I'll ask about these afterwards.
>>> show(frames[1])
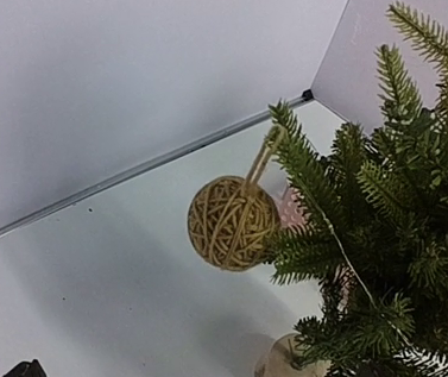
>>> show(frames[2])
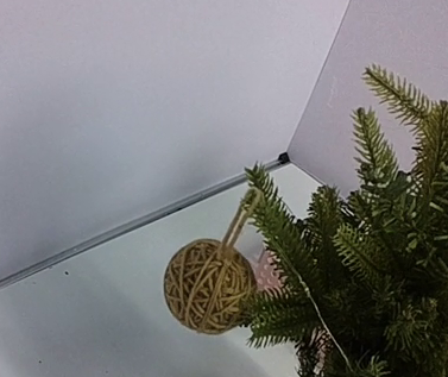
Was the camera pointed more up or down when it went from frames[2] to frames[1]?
down
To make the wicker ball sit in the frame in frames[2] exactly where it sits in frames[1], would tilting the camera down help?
yes
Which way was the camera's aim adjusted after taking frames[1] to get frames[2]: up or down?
up
